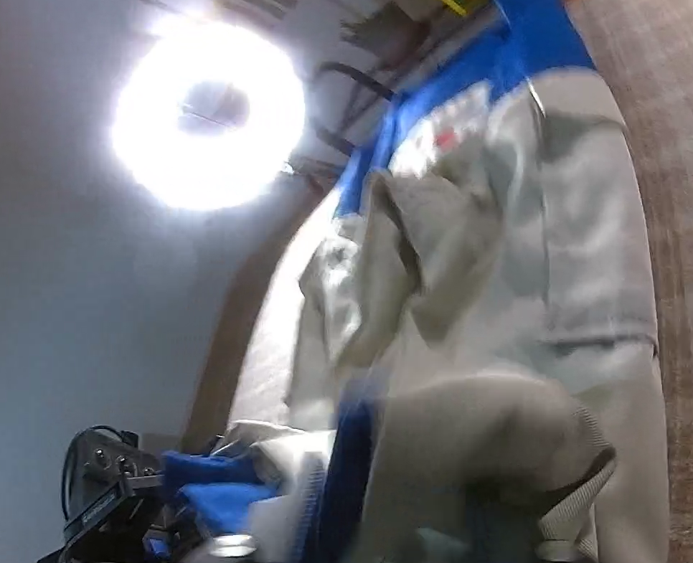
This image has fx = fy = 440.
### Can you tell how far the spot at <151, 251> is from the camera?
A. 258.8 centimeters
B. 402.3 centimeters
A.

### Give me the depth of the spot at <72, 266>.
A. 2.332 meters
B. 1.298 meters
A.

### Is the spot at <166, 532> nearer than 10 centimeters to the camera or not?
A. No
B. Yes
A.

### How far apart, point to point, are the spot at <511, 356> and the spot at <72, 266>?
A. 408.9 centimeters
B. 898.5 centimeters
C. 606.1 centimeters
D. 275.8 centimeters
D.

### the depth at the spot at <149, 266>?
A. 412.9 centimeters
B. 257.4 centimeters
B.

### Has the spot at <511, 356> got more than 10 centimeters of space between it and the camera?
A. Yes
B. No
A.

